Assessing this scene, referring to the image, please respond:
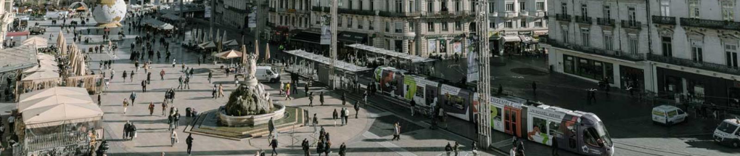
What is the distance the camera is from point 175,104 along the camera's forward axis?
44125mm

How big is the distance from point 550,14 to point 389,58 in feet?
65.5

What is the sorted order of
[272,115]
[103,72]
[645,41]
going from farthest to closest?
[103,72] > [645,41] > [272,115]

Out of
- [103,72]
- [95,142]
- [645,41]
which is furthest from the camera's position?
[103,72]

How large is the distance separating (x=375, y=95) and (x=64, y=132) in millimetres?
25118

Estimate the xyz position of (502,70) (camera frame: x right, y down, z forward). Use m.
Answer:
(15.08, -0.84, 63.31)

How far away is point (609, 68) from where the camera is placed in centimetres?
5275

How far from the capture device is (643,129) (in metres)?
35.8

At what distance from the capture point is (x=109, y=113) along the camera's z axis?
40.8 metres

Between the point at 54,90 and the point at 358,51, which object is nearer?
the point at 54,90

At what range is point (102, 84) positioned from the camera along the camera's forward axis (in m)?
50.0

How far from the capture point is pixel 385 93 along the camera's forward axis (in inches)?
1881

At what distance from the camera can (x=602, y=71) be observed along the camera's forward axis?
5338cm

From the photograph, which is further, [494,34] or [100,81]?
[494,34]

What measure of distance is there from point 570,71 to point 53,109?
154ft

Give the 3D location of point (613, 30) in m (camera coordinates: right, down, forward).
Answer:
(22.17, -4.30, 50.84)

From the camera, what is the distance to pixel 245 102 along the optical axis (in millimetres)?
36469

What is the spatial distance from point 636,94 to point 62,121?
4360 cm

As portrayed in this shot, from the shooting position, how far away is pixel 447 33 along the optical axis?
7381cm

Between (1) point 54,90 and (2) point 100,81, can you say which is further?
(2) point 100,81

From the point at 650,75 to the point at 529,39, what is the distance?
29.2 m

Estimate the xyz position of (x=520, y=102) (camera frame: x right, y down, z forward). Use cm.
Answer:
(896, 149, 3334)

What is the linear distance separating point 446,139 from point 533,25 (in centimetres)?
4926
